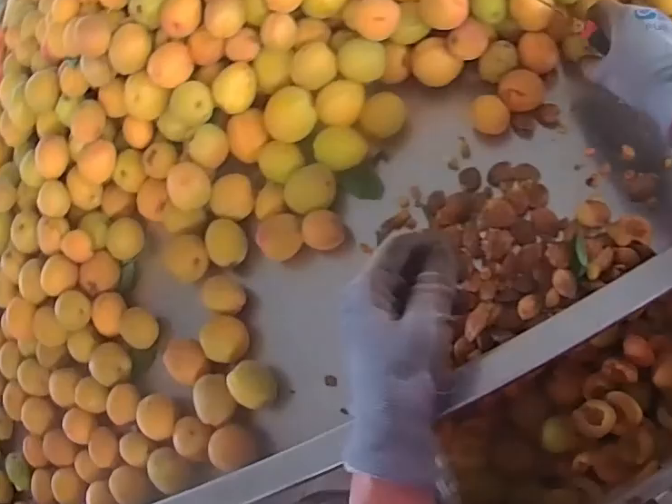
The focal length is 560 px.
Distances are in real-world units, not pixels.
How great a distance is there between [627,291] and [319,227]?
25.4 cm

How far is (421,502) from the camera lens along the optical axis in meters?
0.305

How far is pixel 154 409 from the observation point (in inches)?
18.72

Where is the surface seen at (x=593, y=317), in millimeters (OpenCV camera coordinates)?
(180, 50, 365)

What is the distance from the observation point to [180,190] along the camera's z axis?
0.489m

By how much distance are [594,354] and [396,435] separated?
0.325 metres

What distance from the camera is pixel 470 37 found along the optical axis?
0.453 m

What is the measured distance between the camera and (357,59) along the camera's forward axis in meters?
0.475

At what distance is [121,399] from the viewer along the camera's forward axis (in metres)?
0.503

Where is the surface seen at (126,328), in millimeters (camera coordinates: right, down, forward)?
(-212, 78, 523)

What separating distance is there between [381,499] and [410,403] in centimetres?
6.1

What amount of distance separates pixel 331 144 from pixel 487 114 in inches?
5.56

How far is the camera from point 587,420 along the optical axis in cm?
51.2

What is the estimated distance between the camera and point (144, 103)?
0.505 m

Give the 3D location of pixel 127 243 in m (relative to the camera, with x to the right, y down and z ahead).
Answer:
(-0.220, -0.003, 0.554)

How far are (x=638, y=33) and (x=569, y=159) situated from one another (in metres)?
0.133

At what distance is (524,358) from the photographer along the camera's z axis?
375 mm
